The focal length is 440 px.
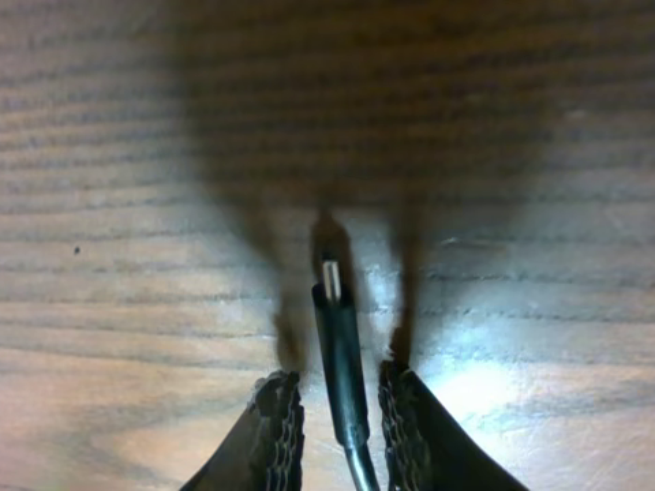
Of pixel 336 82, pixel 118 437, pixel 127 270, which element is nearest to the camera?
pixel 336 82

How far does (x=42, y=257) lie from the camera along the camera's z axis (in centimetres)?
8.6

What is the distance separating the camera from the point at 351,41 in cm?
5.6

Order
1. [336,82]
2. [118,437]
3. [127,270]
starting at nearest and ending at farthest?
1. [336,82]
2. [127,270]
3. [118,437]

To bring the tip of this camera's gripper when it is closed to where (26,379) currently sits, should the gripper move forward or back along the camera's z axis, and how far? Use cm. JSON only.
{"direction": "forward", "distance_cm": 2.0}

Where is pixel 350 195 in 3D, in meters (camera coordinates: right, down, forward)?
(0.004, -0.008, 0.069)

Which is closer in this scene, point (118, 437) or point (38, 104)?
point (38, 104)

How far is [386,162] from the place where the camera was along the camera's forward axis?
6.5 cm

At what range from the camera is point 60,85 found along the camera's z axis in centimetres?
6.4

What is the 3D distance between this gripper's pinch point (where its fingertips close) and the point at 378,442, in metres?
0.024

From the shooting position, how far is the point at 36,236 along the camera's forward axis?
83 millimetres

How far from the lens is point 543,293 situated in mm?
77

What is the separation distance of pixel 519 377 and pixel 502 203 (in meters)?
0.043

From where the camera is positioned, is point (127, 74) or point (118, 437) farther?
point (118, 437)

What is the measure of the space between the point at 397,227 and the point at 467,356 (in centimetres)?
3.5

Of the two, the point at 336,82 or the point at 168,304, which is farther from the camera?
the point at 168,304

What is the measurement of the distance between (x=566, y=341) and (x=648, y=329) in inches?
0.54

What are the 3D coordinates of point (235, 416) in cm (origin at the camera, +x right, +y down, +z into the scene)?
(-2.3, 4.4, 11.3)

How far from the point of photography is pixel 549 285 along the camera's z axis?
75mm

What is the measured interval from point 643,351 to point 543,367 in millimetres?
18

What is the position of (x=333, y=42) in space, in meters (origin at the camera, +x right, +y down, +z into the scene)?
(0.001, -0.026, 0.056)

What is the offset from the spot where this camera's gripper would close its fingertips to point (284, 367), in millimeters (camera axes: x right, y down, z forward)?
(-9, -7, 3)

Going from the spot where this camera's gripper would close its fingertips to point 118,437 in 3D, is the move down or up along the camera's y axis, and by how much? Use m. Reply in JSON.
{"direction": "down", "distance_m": 0.021}

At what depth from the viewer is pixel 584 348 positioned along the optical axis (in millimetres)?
84

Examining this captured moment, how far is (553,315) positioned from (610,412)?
0.112 feet

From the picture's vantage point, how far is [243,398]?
10.8 centimetres

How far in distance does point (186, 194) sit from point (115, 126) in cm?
1.5
